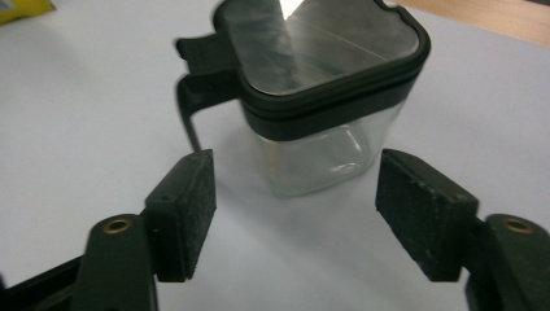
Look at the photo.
Measure the straight-line distance from the container at (318, 83) to the spot at pixel (249, 113).
27 millimeters
How far off is the container at (318, 83) from whoever took this picture?
98 millimeters
Answer this for the image: the spot at pixel (305, 271) closer to the camera than the spot at pixel (418, 112)?
yes
In this photo, does the spot at pixel (13, 101) lie less than 100 millimeters from the point the shot was taken from?
no
What's the distance from my viewpoint to the spot at pixel (61, 38)?
269 millimeters
Report the depth value at the spot at pixel (249, 113).
103 millimeters
In this image, which is closer: the spot at pixel (103, 22) or the spot at pixel (100, 152)?
the spot at pixel (100, 152)
How much distance lies between the spot at pixel (305, 271) and the spot at pixel (13, 101), point to point?
269 millimeters
